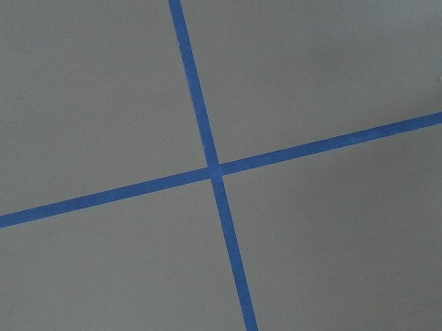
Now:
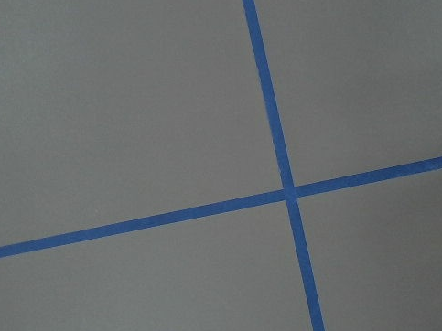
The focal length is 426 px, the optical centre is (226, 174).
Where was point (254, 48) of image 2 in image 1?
[174, 22]
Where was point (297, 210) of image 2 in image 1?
[223, 188]
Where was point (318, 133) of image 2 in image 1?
[241, 110]
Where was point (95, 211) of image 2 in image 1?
[8, 196]
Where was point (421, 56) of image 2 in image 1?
[340, 31]
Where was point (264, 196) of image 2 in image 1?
[189, 174]
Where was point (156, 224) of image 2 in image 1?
[75, 208]
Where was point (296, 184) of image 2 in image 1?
[220, 161]
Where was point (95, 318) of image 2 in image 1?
[11, 312]
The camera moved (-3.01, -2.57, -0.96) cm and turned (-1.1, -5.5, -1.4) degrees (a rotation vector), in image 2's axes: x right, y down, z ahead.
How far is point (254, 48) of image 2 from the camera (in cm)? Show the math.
In image 1: (174, 22)
Lens distortion: small
With the camera's turn undone = (174, 22) rotated by (1.1, 5.5, 1.4) degrees = (219, 13)
Disparity in x = 219 - 254 = -35 px
Pixels from centre = 219 - 226 = -7 px
Depth = (focal length * move right - pixels from centre * move ahead) / disparity = (426 * (-3.01) - (-7) * (-0.96)) / (-35) = (-1282.26 - 6.72) / (-35) = -1288.98 / (-35) = 36.8 cm
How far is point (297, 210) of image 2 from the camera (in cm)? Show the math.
In image 1: (223, 188)
Lens distortion: small
With the camera's turn undone = (223, 188) rotated by (1.1, 5.5, 1.4) degrees = (264, 180)
Disparity in x = 264 - 297 = -33 px
Pixels from centre = 264 - 226 = 38 px
Depth = (focal length * move right - pixels from centre * move ahead) / disparity = (426 * (-3.01) - 38 * (-0.96)) / (-33) = (-1282.26 - (-36.48)) / (-33) = -1245.78 / (-33) = 37.8 cm
